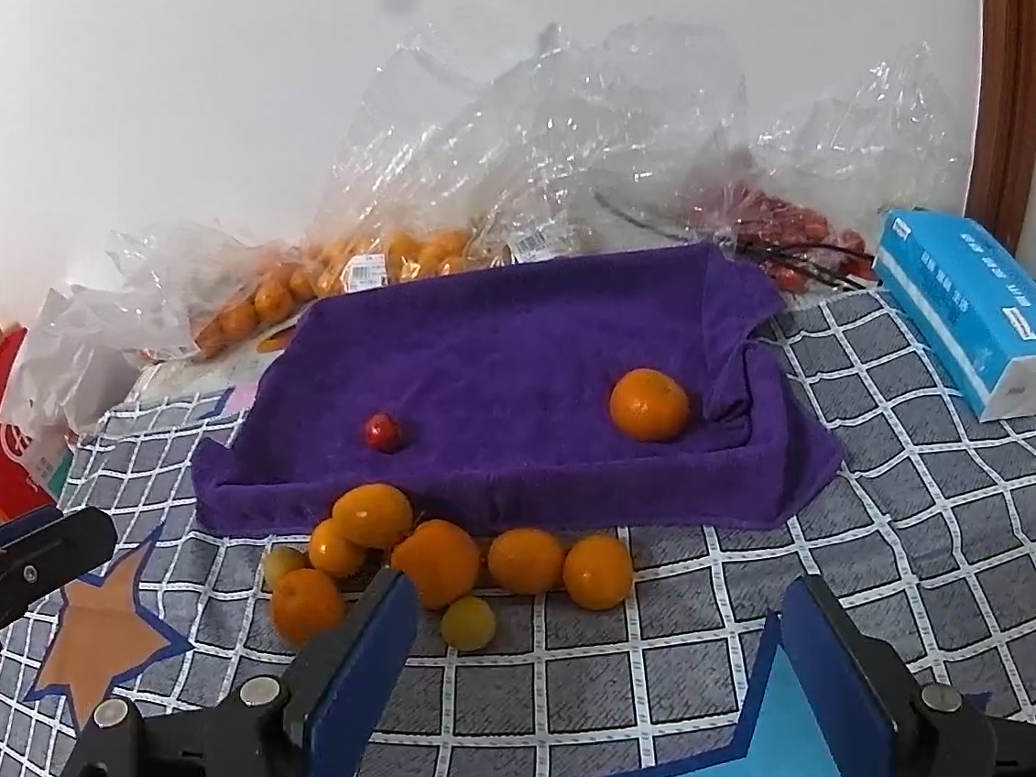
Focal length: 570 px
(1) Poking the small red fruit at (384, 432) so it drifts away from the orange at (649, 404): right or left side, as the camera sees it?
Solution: right
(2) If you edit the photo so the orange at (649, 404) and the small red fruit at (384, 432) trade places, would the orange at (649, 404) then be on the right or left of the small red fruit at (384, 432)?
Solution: left
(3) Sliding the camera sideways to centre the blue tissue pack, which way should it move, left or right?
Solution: right
